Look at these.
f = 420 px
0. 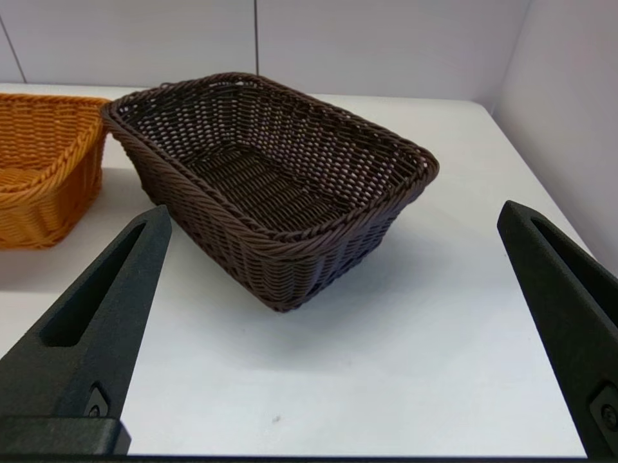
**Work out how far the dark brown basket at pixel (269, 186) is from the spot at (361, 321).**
7.5 inches

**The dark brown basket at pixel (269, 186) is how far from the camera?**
17.6 inches

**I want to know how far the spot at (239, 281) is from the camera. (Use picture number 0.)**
13.7 inches

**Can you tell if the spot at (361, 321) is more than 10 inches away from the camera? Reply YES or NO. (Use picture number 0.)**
YES

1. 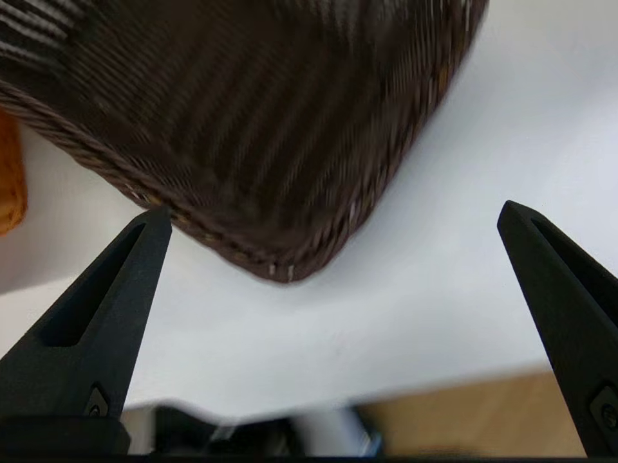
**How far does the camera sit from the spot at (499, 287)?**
11.4 inches

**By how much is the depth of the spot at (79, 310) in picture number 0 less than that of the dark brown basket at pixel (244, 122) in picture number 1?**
8.8 inches

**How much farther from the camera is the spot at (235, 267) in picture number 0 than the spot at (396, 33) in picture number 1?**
2.2 inches

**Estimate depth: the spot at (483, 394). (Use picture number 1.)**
11.2 inches

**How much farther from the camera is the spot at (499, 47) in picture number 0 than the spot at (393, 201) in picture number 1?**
12.8 inches

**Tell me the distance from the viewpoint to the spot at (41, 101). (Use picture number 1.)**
8.6 inches

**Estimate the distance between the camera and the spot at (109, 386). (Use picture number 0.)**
3.2 inches

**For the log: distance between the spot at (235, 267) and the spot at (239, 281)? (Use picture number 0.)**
1.1 inches

